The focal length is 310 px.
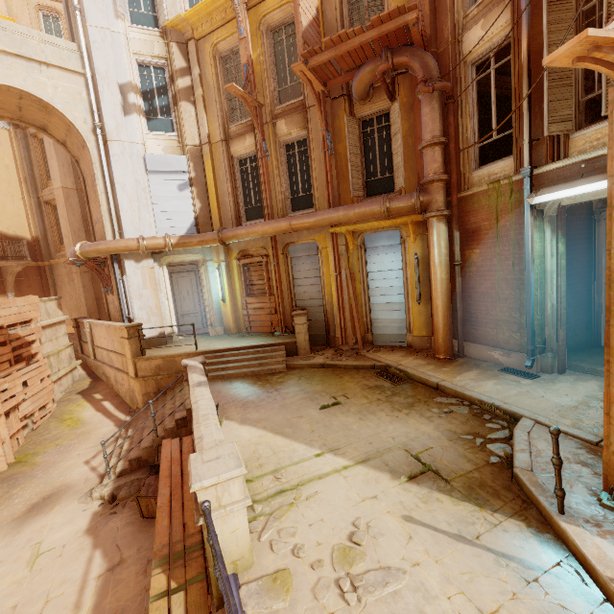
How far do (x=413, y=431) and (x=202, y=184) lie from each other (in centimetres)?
1207

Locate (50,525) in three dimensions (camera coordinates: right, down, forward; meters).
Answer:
(-5.65, 4.80, 6.76)

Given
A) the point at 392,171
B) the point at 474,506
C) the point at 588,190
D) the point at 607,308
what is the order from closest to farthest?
the point at 607,308 < the point at 474,506 < the point at 588,190 < the point at 392,171

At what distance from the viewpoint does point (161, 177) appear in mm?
12219

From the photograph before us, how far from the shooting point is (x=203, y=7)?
11.2m

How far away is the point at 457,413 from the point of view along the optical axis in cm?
610

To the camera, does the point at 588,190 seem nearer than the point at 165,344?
Yes

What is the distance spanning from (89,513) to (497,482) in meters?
8.28

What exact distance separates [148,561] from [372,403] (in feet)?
17.3

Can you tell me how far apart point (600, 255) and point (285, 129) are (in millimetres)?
10278

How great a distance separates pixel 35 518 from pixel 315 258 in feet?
33.9

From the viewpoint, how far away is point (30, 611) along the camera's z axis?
5215 millimetres

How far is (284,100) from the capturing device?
447 inches

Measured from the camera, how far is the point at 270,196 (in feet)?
37.9

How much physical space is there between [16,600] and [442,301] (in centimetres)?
1083

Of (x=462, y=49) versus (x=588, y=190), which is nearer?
(x=588, y=190)

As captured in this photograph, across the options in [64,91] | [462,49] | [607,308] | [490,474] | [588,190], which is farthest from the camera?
[64,91]

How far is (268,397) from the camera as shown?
7871 mm

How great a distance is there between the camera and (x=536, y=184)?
6516 millimetres

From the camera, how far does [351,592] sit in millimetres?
2963

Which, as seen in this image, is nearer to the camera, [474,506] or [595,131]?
[474,506]

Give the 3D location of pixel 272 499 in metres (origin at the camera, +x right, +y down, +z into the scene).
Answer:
(-0.48, 2.70, 4.31)

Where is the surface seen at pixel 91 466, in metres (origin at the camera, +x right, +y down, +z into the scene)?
(-5.93, 4.40, 8.45)
